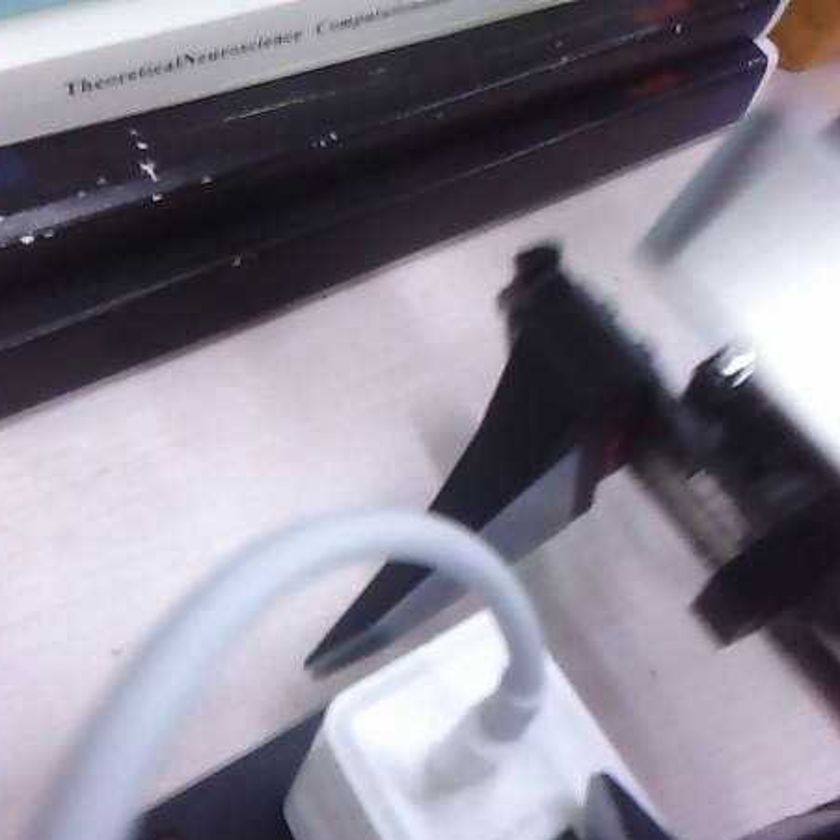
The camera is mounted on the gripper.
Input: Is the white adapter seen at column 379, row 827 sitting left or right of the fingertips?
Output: The white adapter seen at column 379, row 827? right.
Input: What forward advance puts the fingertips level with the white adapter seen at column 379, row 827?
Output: Around 0.5 centimeters to go.
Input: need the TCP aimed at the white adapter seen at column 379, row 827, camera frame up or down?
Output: The gripper should go down.
